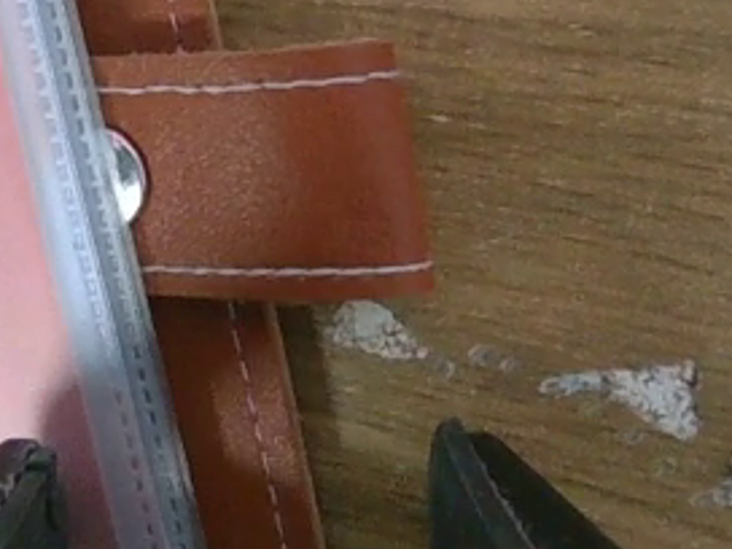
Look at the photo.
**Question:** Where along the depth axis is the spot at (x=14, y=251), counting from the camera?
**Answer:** 9.1 cm

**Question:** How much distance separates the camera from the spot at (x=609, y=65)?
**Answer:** 9.1 cm

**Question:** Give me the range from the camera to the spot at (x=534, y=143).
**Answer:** 9.4 cm

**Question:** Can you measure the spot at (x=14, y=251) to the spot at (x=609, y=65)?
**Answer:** 5.4 cm

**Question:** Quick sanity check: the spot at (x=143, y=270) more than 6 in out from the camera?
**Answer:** no

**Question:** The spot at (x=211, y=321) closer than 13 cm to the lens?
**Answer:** yes

